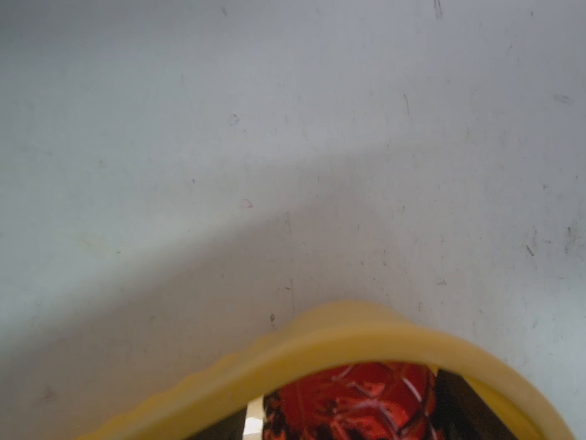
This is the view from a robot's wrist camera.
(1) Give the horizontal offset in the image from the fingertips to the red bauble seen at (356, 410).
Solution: right by 0.6 cm
